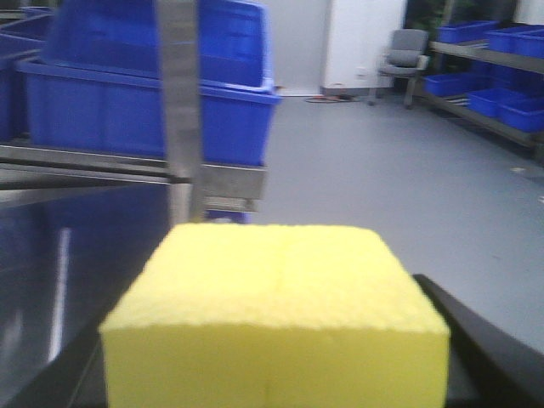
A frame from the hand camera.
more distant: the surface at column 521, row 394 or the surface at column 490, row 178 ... The surface at column 490, row 178.
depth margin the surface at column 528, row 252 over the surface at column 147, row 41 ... 0.783 m.
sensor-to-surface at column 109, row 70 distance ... 0.738 m.
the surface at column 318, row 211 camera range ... 2.085 m.
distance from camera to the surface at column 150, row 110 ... 0.771 m.
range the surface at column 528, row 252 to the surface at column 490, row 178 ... 0.754 m.
